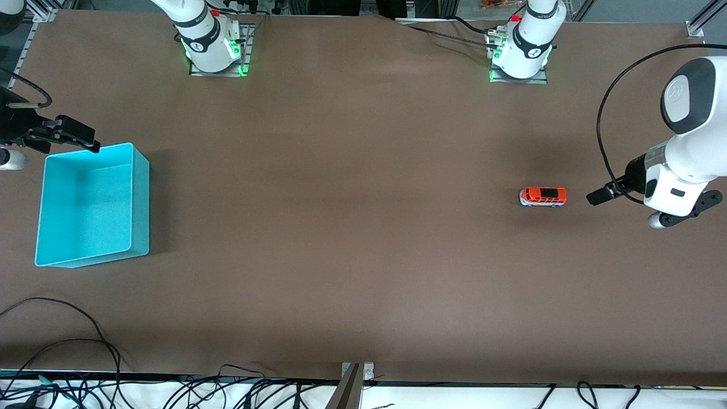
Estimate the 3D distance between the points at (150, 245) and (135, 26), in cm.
81.6
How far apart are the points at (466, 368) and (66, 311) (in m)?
1.085
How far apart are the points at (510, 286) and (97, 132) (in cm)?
134.8
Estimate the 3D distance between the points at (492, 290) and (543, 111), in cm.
61.2
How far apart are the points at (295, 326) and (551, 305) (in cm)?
69.9
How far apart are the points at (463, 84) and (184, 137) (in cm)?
92.2
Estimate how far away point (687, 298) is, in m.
1.024
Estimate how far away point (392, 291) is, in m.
1.026
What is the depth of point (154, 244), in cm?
106.5
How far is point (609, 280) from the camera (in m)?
1.034
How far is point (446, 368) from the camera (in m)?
0.963
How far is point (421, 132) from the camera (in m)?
1.182
